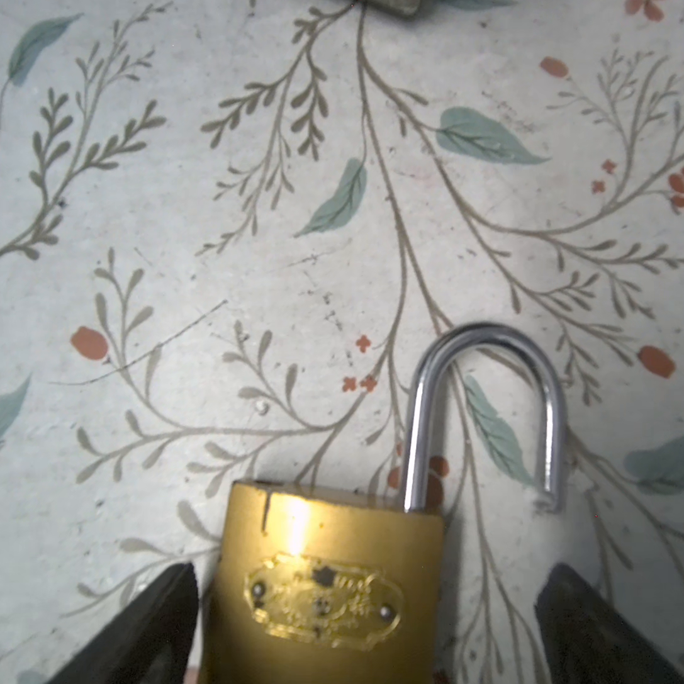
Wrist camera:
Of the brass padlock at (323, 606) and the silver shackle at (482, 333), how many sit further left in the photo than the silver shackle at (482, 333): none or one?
One

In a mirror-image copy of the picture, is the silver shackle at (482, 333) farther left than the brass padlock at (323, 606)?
Yes

